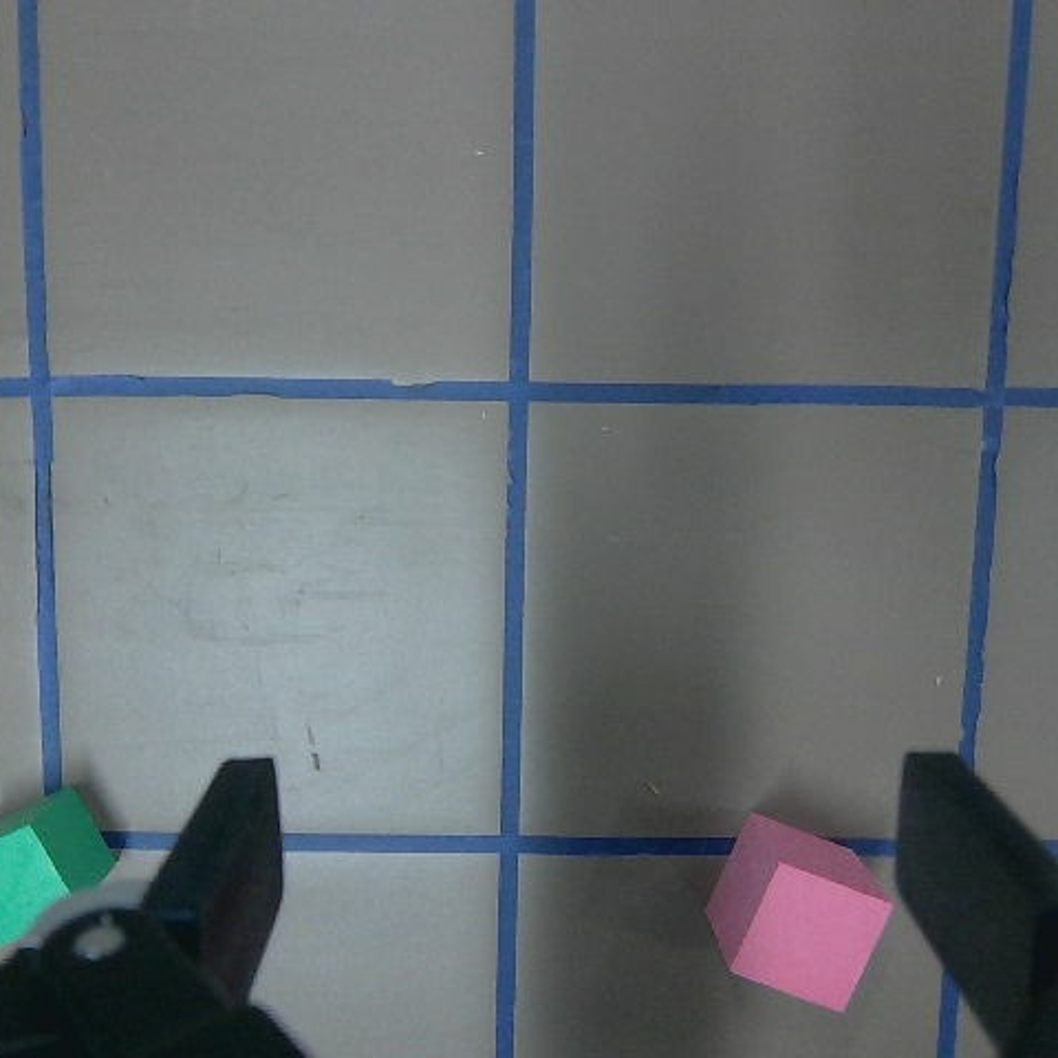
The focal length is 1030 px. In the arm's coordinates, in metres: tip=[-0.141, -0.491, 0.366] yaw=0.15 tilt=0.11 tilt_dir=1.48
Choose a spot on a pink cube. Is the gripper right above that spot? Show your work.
Pink cube: at (799, 909)
Spot straight below the gripper: (534, 533)
Offset right in the picture ≈ 0.120 m
Offset up in the picture ≈ -0.172 m
Picture right, in the arm's axes = (cos(yaw), sin(yaw)) = (cos(0.15), sin(0.15)) = (0.989, 0.149)
Picture up, in the arm's axes = (-sin(yaw), cos(yaw)) = (-0.149, 0.989)
Move = offset right · picture right + offset up · picture up = 0.120 · (0.989, 0.149) + (-0.172) · (-0.149, 0.989) = (0.144, -0.152) m
Goal = tip + move = (-0.141, -0.491) + (0.144, -0.152) = (0.003, -0.643) m
Length of the move = √(0.144² + (-0.152)²) = 0.209 m
Lined up (within 0.02 m)? 0.209 ≥ 0.02, so no
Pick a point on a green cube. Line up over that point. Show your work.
Green cube: at (29, 867)
Spot straight below the gripper: (534, 533)
Offset right in the picture ≈ -0.241 m
Offset up in the picture ≈ -0.150 m
Picture right, in the arm's axes = (cos(yaw), sin(yaw)) = (cos(0.15), sin(0.15)) = (0.989, 0.149)
Picture up, in the arm's axes = (-sin(yaw), cos(yaw)) = (-0.149, 0.989)
Move = offset right · picture right + offset up · picture up = -0.241 · (0.989, 0.149) + (-0.150) · (-0.149, 0.989) = (-0.216, -0.184) m
Goal = tip + move = (-0.141, -0.491) + (-0.216, -0.184) = (-0.357, -0.675) m
Length of the move = √((-0.216)² + (-0.184)²) = 0.284 m
Lined up before moving (within 0.02 m)? 0.284 ≥ 0.02, so no
